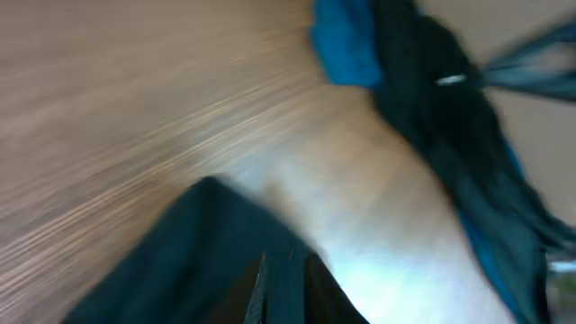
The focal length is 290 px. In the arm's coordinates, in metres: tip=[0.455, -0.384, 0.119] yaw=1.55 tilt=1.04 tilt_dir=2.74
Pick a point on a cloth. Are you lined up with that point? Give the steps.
Cloth: at (219, 268)
Spot straight below the gripper: (181, 286)
Error right in the image: about 0.024 m
Error up in the image: about 0.012 m
Image right, in the arm's axes = (cos(yaw), sin(yaw)) = (cos(1.55), sin(1.55)) = (0.021, 1.000)
Image up, in the arm's axes = (-sin(yaw), cos(yaw)) = (-1.000, 0.021)
Move = error right * image right + error up * image up = 0.024 * (0.021, 1.000) + 0.012 * (-1.000, 0.021) = (-0.011, 0.024) m
Goal = tip + move = (0.455, -0.384) + (-0.011, 0.024) = (0.444, -0.360) m
Length of the move = sqrt((-0.011)^2 + 0.024^2) = 0.026 m
Lined up (within 0.02 m)? 0.026 >= 0.02, so no
